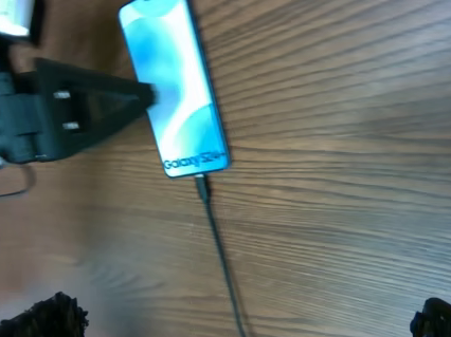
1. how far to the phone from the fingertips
~268 millimeters
